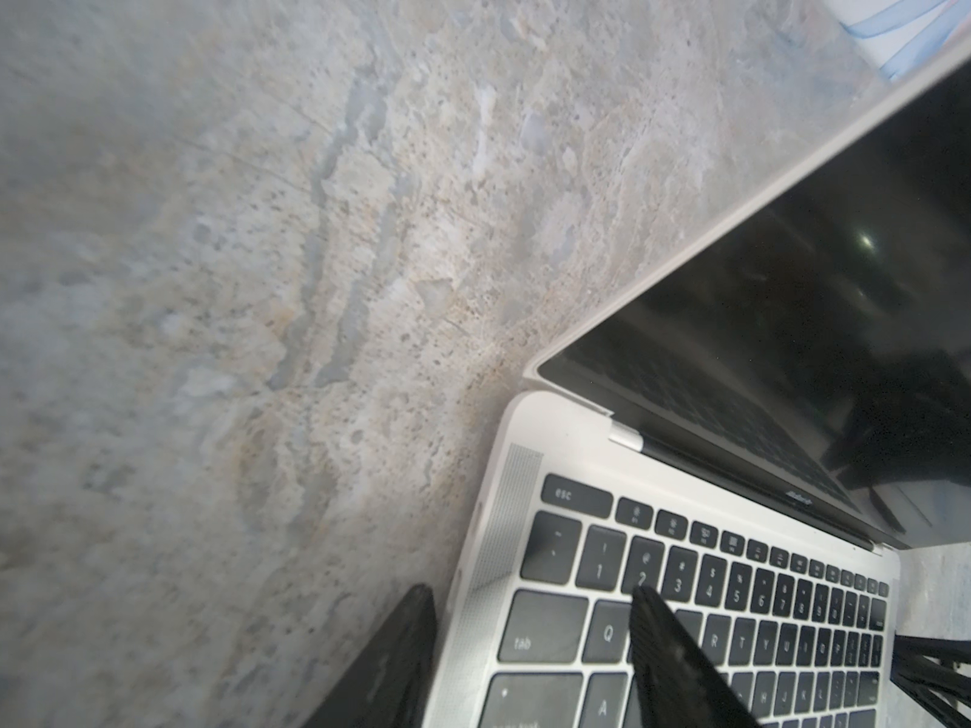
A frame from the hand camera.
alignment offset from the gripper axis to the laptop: 3.1 inches right, 1.5 inches up.
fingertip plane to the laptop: 1.1 inches.
